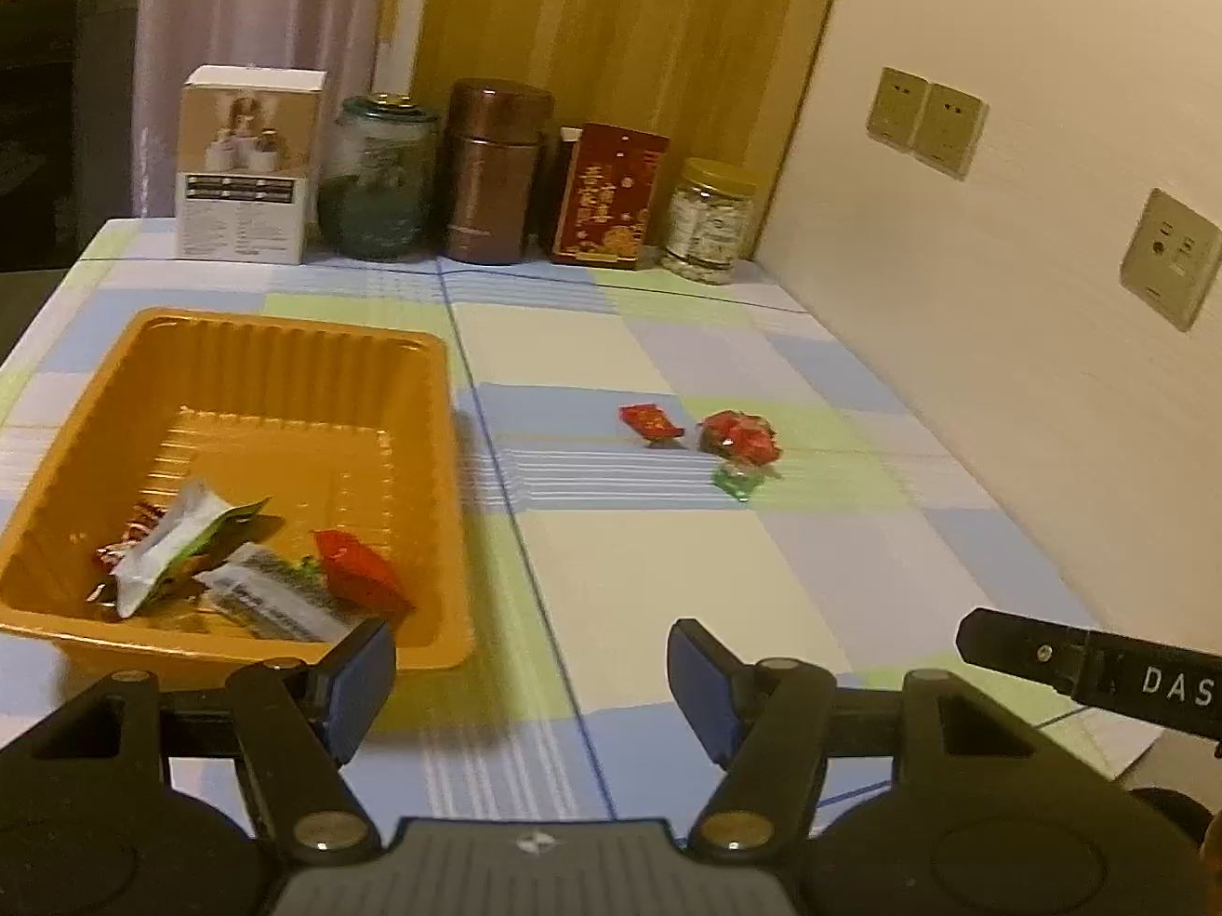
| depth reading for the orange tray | 463 mm |
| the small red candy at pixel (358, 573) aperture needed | 27 mm |
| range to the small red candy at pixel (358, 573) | 304 mm |
